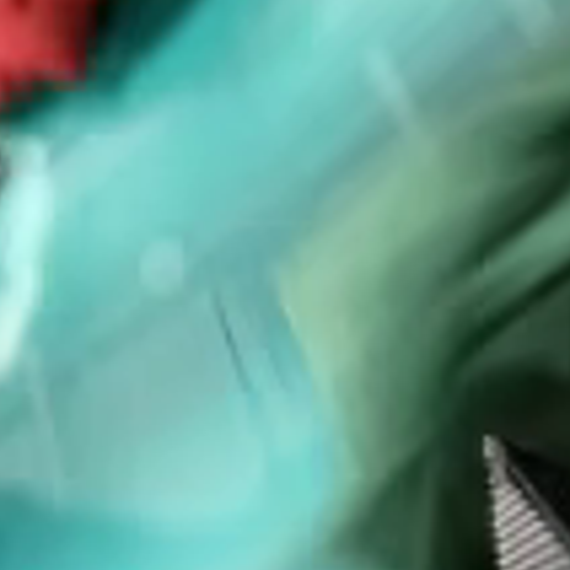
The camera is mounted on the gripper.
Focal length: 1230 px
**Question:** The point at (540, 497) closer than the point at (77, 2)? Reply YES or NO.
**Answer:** YES.

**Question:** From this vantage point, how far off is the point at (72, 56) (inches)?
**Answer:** 18.2

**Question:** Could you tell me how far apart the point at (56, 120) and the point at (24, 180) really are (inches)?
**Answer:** 1.0

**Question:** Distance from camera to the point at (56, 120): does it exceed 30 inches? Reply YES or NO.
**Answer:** NO.

